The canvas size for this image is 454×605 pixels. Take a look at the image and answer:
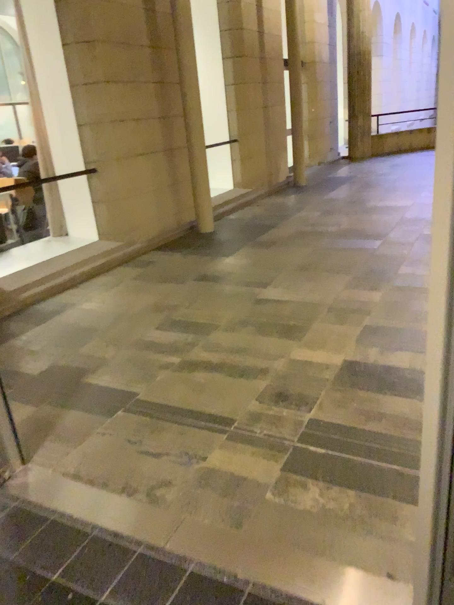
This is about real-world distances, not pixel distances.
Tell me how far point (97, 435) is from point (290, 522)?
1.03m

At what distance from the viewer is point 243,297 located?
3.92 meters

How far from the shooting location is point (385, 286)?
3.87 m

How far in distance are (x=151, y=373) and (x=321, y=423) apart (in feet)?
3.44

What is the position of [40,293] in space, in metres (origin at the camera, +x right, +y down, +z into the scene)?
(-1.65, -0.03, 4.50)

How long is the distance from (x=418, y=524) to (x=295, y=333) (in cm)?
209

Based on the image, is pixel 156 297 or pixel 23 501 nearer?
pixel 23 501

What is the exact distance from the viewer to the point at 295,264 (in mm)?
4574

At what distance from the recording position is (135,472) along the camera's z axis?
2080 millimetres

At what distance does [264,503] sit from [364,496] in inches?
14.3

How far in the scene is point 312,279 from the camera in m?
4.18

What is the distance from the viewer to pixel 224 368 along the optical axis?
9.35 ft

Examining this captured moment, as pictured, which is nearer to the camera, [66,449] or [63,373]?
[66,449]

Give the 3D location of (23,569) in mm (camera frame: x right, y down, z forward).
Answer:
(-670, 907, 1678)

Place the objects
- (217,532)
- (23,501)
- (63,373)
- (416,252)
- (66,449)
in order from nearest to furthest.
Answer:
1. (217,532)
2. (23,501)
3. (66,449)
4. (63,373)
5. (416,252)

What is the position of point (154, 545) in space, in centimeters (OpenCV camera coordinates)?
(-25, 85, 172)

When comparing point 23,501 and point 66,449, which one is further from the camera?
point 66,449

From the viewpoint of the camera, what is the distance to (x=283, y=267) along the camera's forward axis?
14.9 ft

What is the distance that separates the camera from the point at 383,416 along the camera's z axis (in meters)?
2.30

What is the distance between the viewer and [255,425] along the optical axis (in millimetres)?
2326

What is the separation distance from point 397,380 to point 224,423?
92 centimetres

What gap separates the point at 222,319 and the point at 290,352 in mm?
716

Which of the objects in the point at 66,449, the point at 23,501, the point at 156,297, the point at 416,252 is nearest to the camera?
the point at 23,501
